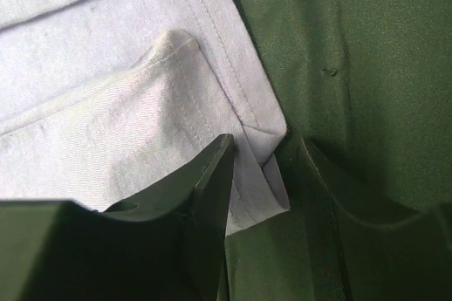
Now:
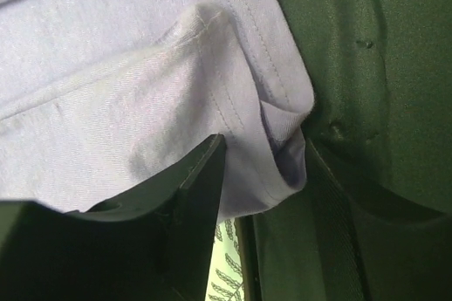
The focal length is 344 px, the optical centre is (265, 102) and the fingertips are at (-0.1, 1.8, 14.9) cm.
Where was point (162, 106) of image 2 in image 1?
[135, 125]
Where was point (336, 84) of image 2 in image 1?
[304, 110]
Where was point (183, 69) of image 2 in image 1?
[153, 90]
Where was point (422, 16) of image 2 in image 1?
[385, 45]
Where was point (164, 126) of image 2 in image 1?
[137, 145]
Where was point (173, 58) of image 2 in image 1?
[142, 80]
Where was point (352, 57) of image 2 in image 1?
[319, 84]
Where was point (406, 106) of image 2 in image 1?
[370, 134]
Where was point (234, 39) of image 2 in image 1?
[205, 65]
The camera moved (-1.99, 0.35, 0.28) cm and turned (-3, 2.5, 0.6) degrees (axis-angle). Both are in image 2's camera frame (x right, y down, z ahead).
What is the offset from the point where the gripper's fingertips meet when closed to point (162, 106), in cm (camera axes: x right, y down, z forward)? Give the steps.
Same point in image 1: (135, 125)
Lens distortion: small
Corrected for the turn = (135, 125) rotated by (3, -2.5, -0.6) degrees = (118, 109)
Shift in x = 118 - 162 = -44 px
Pixels from centre = 118 - 265 = -147 px
Depth = (focal length * move right - pixels from centre * move ahead) / shift = (344 * (-1.99) - (-147) * 0.28) / (-44) = (-684.56 - (-41.16)) / (-44) = -643.4 / (-44) = 14.6 cm
Right of the camera = (x - centre x) * depth / focal length = (162 - 265) * 14.6 / 344 = -4.4 cm
Down from the camera = (y - centre y) * depth / focal length = (106 - 102) * 14.6 / 344 = 0.2 cm
From the fingertips = (right, down, depth) - fingertips = (-4.4, 0.2, 14.6) - (-0.1, 1.8, 14.9) = (-4.3, -1.6, -0.3) cm
Between the fingers? maybe
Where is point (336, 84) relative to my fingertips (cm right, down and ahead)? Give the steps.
Same point in image 1: (304, 110)
Lens distortion: small
Corrected for the turn = (304, 110) rotated by (3, -2.5, -0.6) degrees = (289, 92)
Shift in x = 289 - 336 = -47 px
Pixels from centre = 289 - 265 = 24 px
Depth = (focal length * move right - pixels from centre * move ahead) / shift = (344 * (-1.99) - 24 * 0.28) / (-47) = (-684.56 - 6.72) / (-47) = -691.28 / (-47) = 14.7 cm
Right of the camera = (x - centre x) * depth / focal length = (336 - 265) * 14.7 / 344 = 3.0 cm
Down from the camera = (y - centre y) * depth / focal length = (84 - 102) * 14.7 / 344 = -0.8 cm
From the fingertips = (right, down, depth) - fingertips = (3.0, -0.8, 14.7) - (-0.1, 1.8, 14.9) = (3.1, -2.6, -0.2) cm
Between the fingers? no
